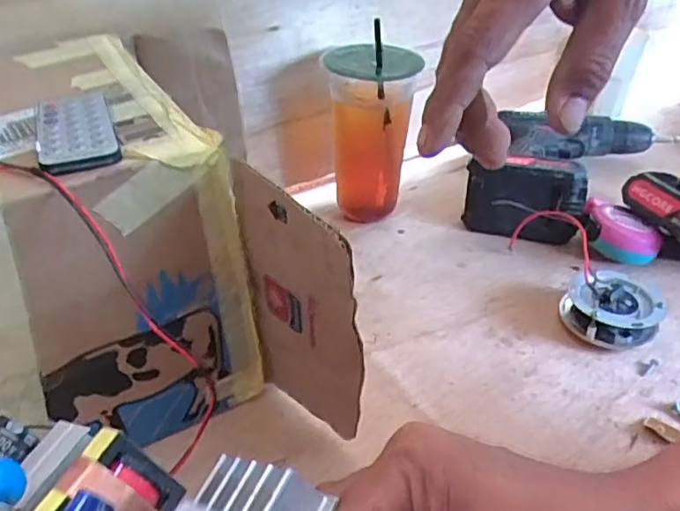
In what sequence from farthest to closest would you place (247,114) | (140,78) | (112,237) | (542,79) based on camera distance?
(542,79)
(247,114)
(140,78)
(112,237)

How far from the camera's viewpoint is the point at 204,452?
0.40 m

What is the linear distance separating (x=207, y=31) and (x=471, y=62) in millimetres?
290

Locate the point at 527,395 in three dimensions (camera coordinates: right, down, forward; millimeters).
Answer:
(133, 99, 431)

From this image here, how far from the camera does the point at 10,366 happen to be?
0.32 meters

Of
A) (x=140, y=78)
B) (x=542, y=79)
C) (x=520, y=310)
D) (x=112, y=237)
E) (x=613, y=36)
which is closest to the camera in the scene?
(x=613, y=36)

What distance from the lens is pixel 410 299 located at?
51.9 centimetres

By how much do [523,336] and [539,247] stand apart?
0.406 feet

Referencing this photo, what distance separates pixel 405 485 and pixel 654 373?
0.31 meters

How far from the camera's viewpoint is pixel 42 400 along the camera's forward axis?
1.110ft

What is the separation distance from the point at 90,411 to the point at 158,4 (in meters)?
0.30

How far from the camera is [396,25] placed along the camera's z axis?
60.3 centimetres

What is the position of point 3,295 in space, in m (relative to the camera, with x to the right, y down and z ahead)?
(-0.165, 0.020, 0.299)

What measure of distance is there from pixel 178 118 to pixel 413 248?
28.9 cm

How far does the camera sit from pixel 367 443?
0.40 meters

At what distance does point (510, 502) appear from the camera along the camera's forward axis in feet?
0.66

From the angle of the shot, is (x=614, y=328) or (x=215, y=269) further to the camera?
(x=614, y=328)

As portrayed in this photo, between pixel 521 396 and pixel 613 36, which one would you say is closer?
pixel 613 36

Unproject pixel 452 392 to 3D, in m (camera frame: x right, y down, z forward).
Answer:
(0.081, 0.098, 0.436)

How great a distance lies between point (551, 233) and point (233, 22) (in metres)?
0.34

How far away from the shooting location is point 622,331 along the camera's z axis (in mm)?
456

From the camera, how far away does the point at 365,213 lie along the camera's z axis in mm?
607

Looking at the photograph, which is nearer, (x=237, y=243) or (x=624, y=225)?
(x=237, y=243)
